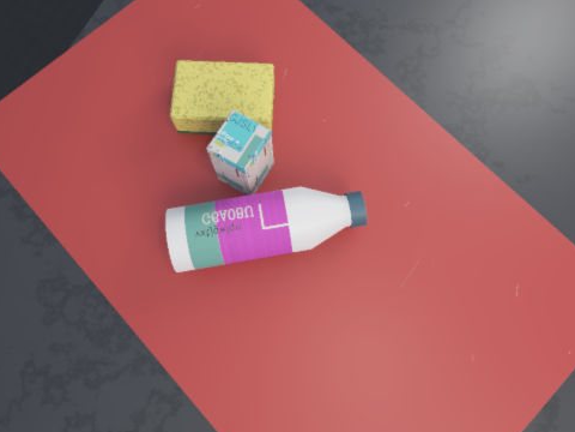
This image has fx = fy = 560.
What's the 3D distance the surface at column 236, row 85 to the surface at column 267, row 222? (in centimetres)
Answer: about 13.3 centimetres
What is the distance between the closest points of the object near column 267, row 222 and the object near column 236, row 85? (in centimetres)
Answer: about 6.2 centimetres
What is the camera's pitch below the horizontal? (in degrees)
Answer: about 76 deg
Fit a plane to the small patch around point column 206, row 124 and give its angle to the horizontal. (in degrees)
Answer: about 88 deg
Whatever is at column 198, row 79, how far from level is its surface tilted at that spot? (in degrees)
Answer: about 0 deg
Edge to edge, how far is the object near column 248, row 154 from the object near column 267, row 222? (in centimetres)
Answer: about 0.6 centimetres
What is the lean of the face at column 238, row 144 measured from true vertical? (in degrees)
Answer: about 90 deg
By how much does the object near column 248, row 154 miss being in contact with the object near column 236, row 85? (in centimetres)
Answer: about 0.9 centimetres
